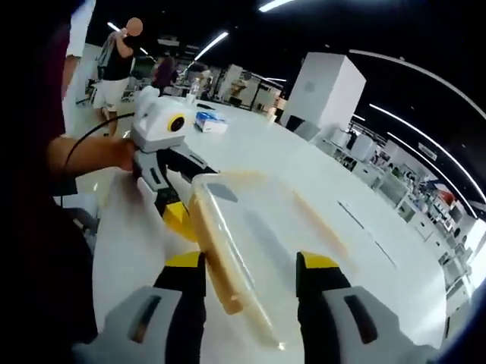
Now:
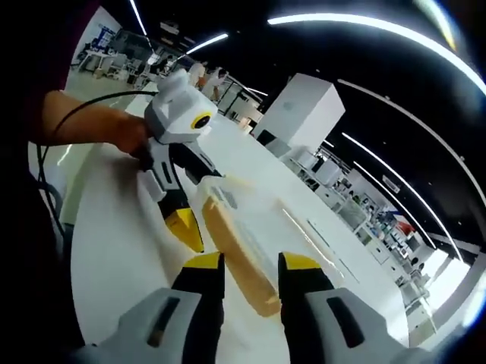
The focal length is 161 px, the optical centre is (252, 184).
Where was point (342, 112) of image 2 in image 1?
[364, 83]
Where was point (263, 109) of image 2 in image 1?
[285, 95]
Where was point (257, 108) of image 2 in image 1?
[280, 96]
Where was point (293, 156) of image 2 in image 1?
[326, 136]
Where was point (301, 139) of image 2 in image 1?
[330, 118]
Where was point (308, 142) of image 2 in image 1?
[337, 120]
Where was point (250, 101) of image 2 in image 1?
[272, 90]
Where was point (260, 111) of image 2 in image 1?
[283, 98]
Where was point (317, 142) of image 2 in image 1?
[347, 117]
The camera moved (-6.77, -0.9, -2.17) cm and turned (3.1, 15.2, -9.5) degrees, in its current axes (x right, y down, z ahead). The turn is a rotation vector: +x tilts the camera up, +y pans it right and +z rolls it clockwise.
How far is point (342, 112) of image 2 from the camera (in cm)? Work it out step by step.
In image 1: (364, 83)
Lens distortion: too large to triangulate
Depth ≈ 330.0 cm
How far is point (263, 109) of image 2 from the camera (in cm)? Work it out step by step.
In image 1: (285, 95)
Lens distortion: too large to triangulate
Depth ≈ 384.6 cm
